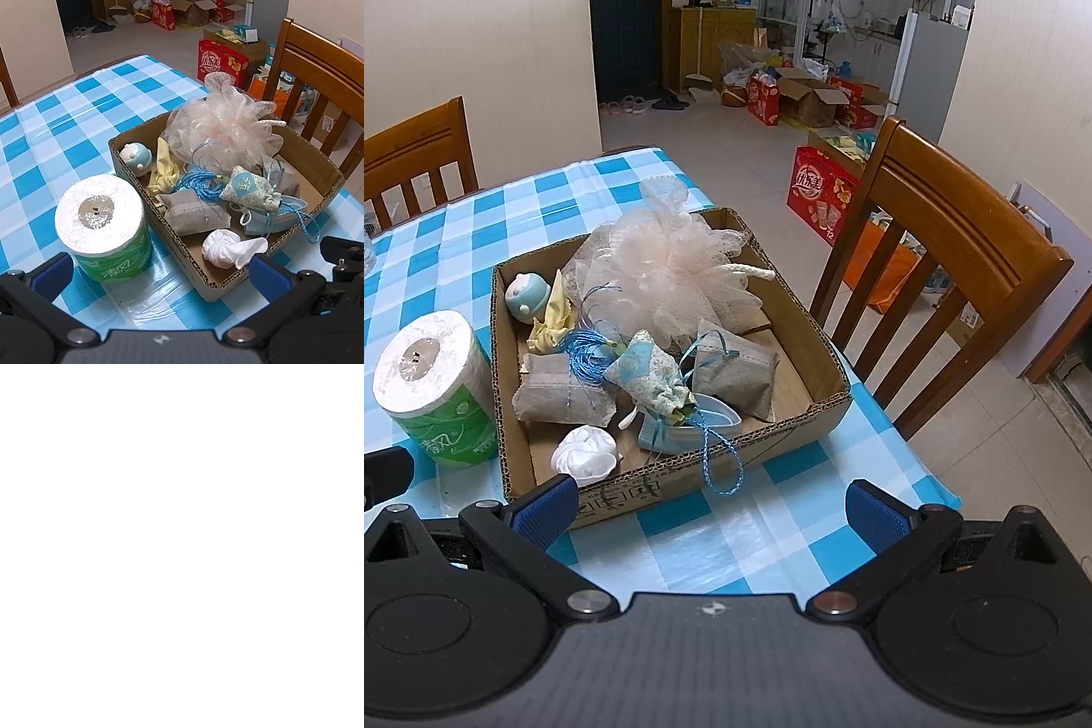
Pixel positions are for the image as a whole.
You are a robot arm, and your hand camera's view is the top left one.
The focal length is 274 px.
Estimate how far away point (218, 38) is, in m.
1.734
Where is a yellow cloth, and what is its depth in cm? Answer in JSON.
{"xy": [160, 171], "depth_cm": 37.9}
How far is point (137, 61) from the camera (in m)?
0.700
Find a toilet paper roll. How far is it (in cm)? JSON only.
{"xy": [103, 226], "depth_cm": 27.4}
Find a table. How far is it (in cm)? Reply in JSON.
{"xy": [3, 155], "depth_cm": 50.1}
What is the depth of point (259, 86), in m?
1.542
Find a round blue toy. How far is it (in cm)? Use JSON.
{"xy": [136, 159], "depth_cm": 37.9}
